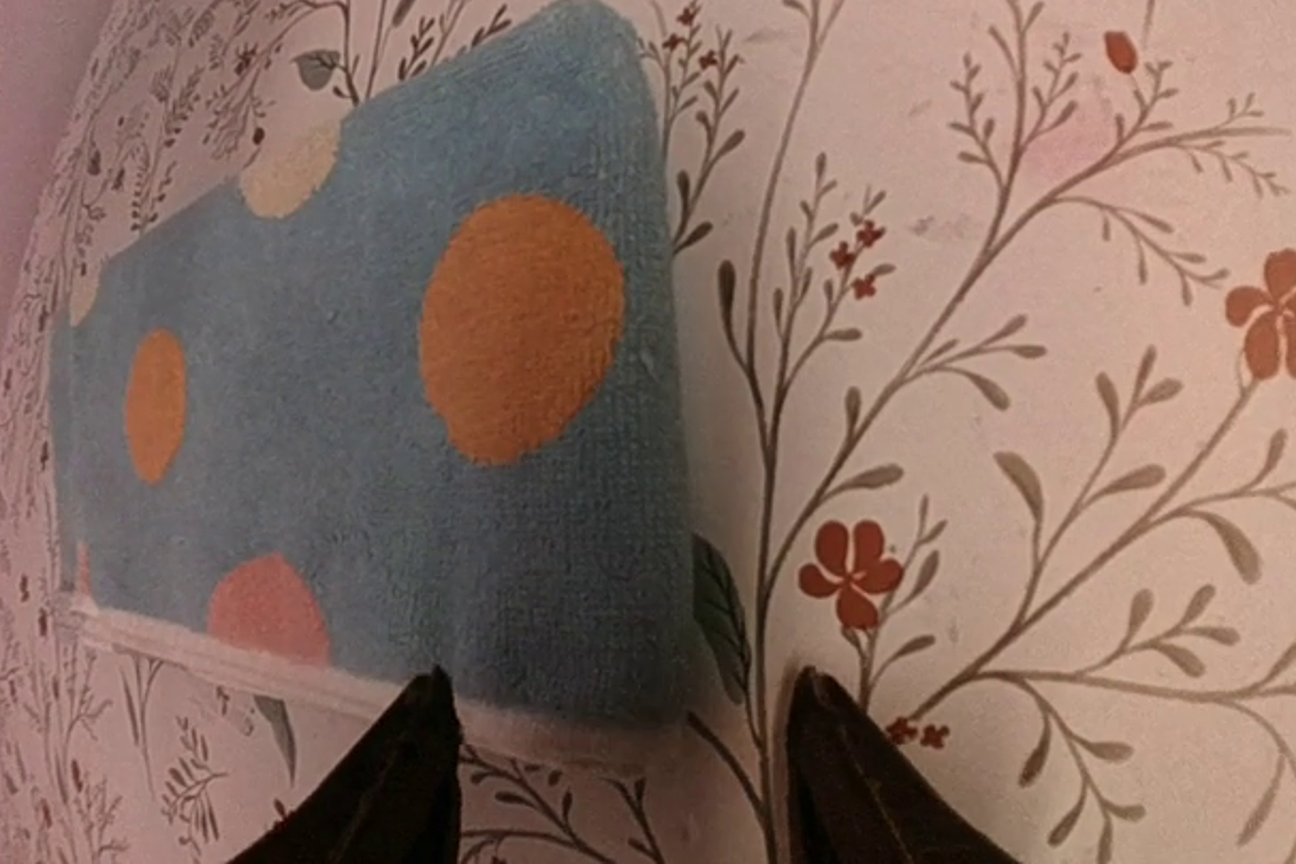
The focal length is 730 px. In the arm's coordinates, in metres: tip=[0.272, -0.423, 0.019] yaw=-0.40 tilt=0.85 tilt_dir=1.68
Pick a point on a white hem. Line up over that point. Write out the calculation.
White hem: at (265, 662)
Spot straight below the gripper: (661, 695)
Error right in the picture ~ -0.096 m
Error up in the picture ~ -0.008 m (measured in the arm's xy plane; from this camera angle, the point appears above the landing spot)
Picture right, in the arm's axes = (cos(yaw), sin(yaw)) = (cos(-0.40), sin(-0.40)) = (0.921, -0.389)
Picture up, in the arm's axes = (-sin(yaw), cos(yaw)) = (0.389, 0.921)
Move = error right * picture right + error up * picture up = -0.096 * (0.921, -0.389) + (-0.008) * (0.389, 0.921) = (-0.092, 0.030) m
Goal = tip + move = (0.272, -0.423) + (-0.092, 0.030) = (0.180, -0.393) m
Length of the move = sqrt((-0.092)**2 + 0.030**2) = 0.097 m
Lined up already (within 0.02 m)? 0.097 >= 0.02, so no
